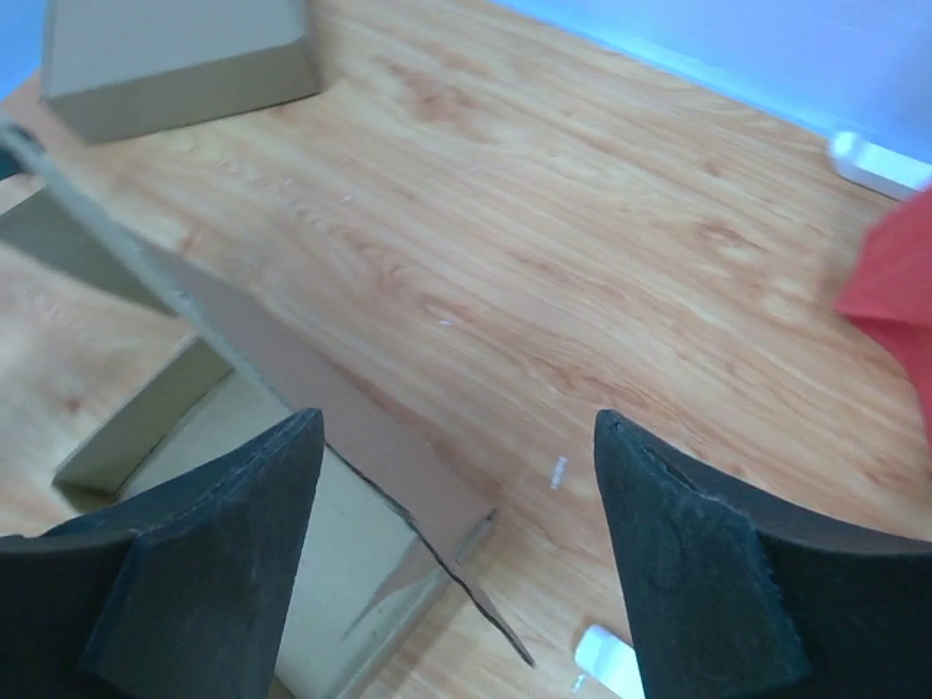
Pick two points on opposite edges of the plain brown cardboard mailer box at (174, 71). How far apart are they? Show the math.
Actual size ≈ 26.7 cm
Edge pixels: (42, 71), (318, 71)
Apparent size = 318 - 42 = 276 px
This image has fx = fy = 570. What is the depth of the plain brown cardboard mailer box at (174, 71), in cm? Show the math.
Distance from the camera = focal length · actual size / apparent size = 570 · 26.7 / 276 = 55.1 cm
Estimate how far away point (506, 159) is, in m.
0.55
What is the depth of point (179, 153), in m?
0.58
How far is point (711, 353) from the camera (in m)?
0.46
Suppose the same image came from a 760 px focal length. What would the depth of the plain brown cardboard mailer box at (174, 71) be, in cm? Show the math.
Distance from the camera = focal length · actual size / apparent size = 760 · 26.7 / 276 = 73.5 cm
